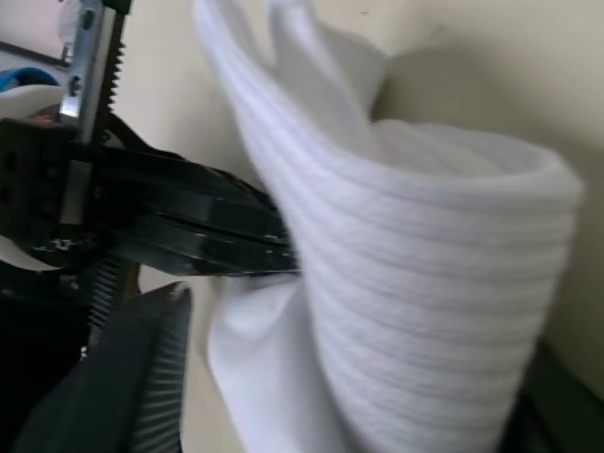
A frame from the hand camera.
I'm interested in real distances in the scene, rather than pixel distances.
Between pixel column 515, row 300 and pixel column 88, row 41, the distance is 139 mm.
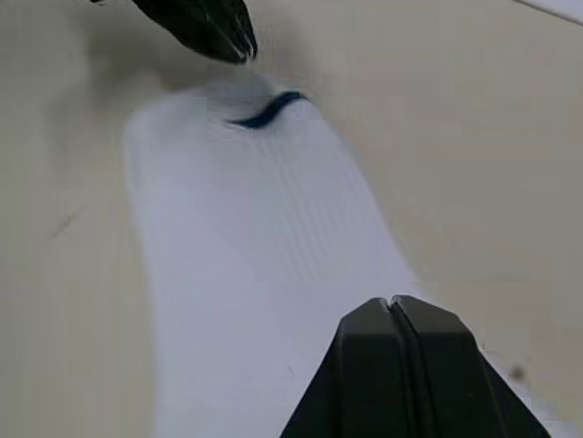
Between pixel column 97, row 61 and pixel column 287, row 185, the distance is 120 mm.
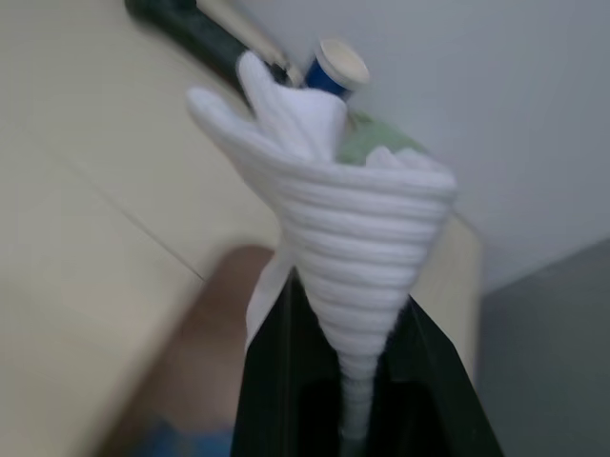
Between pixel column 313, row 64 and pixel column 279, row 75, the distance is 47 mm.
